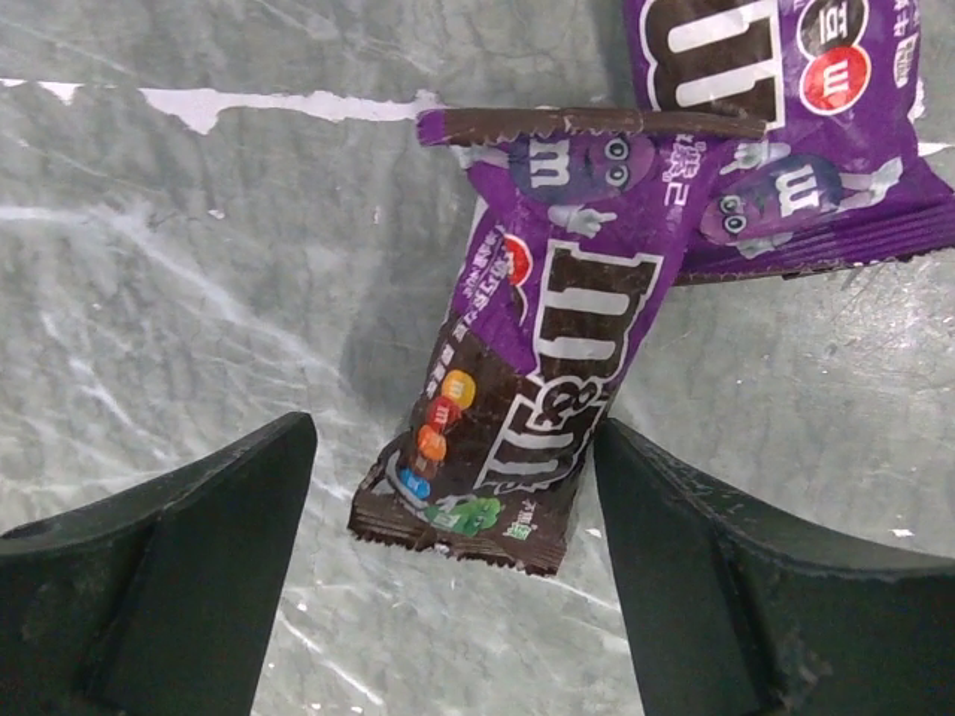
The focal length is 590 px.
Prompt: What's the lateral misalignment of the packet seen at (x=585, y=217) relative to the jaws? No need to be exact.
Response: 2 centimetres to the right.

